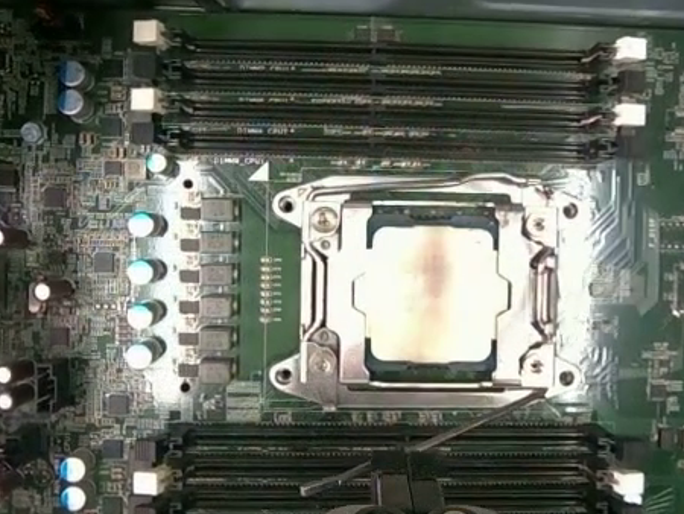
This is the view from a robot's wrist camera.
Query: Depth reading at the thin metal lever at (470, 425) in meters?
Result: About 0.200 m.
Query: Give the 3D distance separating the point at (642, 58) and the cpu at (430, 288). Answer in meters.
Result: 0.098 m or so.
Query: What's the depth of the cpu at (430, 288) in this frame in meters?
Result: Depth: 0.193 m.
Query: What distance separates the point at (70, 446) from the camera in meters?
Result: 0.202 m from the camera.
Query: Estimate the camera's range to the point at (105, 233). Answer in meters.
Result: 0.201 m.
Query: Roughly how far is the point at (669, 15) from the thin metal lever at (470, 425) in the actual scene in meters?
Result: I get 0.151 m.
